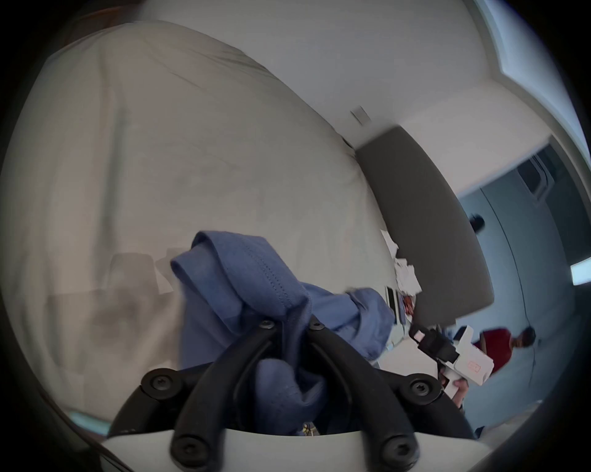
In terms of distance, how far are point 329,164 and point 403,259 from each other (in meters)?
0.67

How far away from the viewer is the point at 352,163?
1094mm

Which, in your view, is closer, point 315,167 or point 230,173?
point 230,173

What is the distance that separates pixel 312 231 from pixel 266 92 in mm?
653

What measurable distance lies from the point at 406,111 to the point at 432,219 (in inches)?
39.72

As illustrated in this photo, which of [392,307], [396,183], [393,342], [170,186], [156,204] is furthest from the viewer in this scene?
[396,183]

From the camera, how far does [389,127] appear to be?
3.939ft

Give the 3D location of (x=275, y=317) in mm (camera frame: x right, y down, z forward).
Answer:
(-12, 50, 100)

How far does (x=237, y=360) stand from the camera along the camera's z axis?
5.7 cm

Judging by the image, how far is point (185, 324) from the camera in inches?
5.61

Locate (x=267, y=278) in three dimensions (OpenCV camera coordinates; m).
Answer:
(-0.018, 0.026, 0.106)

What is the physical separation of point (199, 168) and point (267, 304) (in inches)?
9.23

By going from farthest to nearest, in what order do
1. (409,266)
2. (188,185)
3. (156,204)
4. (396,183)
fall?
(396,183)
(409,266)
(188,185)
(156,204)

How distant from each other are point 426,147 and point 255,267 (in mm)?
1495

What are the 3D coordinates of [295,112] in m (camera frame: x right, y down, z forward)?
(-0.003, -0.612, 0.717)

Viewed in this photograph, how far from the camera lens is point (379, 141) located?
1.23m

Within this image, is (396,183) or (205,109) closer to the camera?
(205,109)

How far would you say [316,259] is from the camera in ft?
1.17

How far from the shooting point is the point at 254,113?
16.59 inches

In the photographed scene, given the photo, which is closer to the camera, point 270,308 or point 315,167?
point 270,308

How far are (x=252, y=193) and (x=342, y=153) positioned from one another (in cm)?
93.3

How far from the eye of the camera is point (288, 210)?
35.4 centimetres

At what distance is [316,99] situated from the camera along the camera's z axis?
102.3 cm
